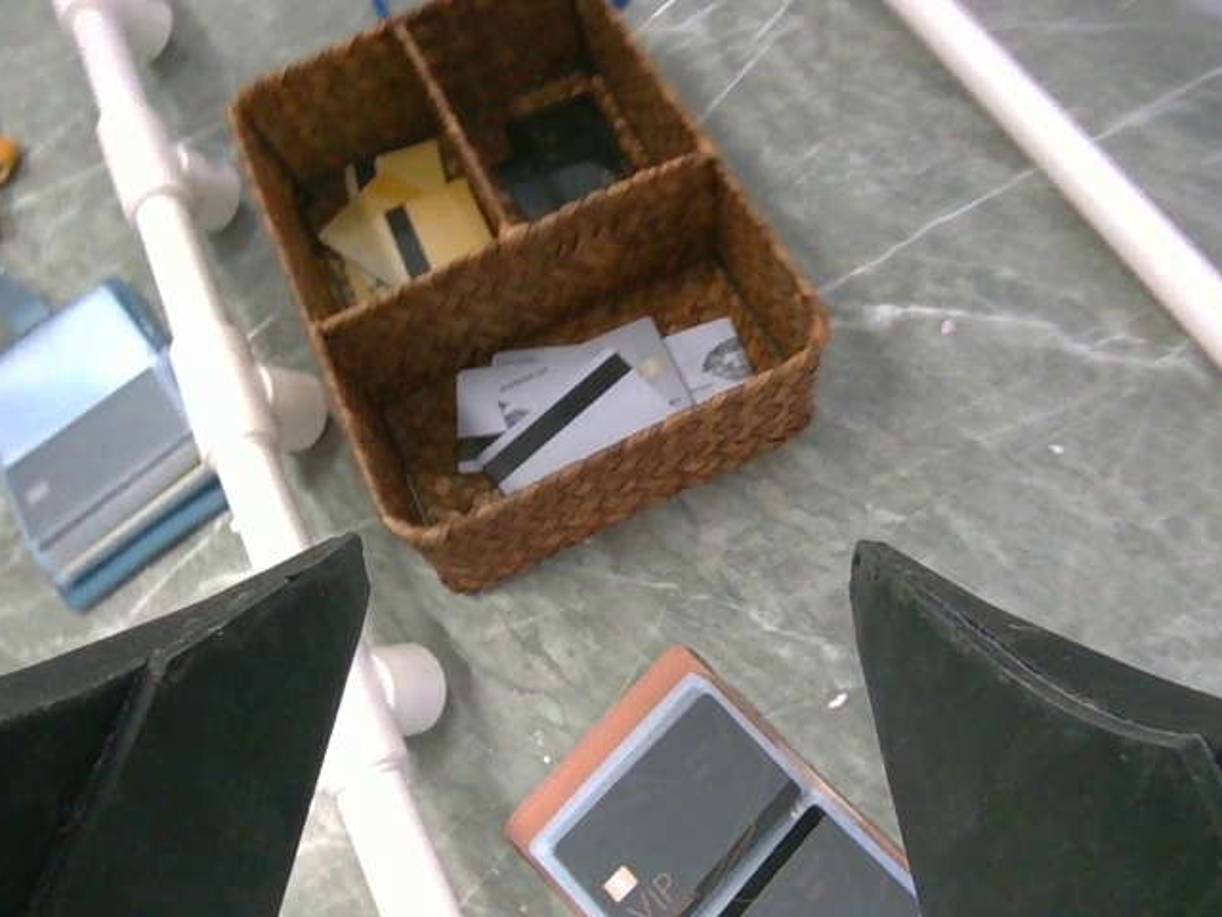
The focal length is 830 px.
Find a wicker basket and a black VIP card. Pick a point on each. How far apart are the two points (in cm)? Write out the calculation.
Wicker basket: at (663, 249), depth ≈ 40.6 cm
Black VIP card: at (669, 831), depth ≈ 32.2 cm
Offset in the image plane ≈ 24.7 cm
Depth offset = 40.6 - 32.2 = 8.4 cm
Straight-line distance = √(offset in the image plane² + depth offset²) = √(24.7² + 8.4²) = 26.1 cm
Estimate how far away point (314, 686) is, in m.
0.125
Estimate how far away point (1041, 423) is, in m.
0.382
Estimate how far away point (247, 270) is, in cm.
45.6
